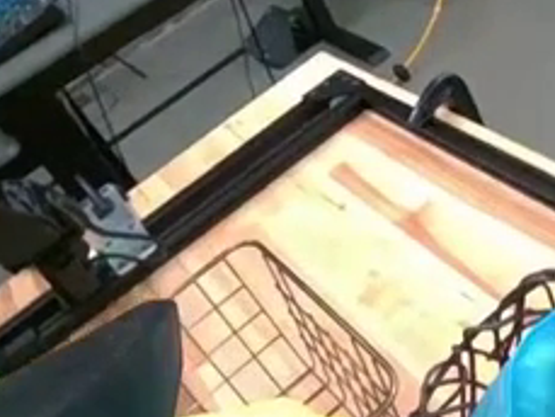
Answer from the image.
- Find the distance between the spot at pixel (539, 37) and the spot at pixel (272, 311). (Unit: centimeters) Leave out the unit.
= 195.6
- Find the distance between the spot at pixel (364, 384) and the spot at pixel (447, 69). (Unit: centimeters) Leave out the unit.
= 202.8
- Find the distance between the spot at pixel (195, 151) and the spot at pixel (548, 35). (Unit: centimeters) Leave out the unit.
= 174.1
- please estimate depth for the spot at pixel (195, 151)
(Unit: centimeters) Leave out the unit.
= 98.9
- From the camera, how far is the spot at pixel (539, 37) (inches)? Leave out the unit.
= 93.7
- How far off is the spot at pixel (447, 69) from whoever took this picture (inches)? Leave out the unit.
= 98.1
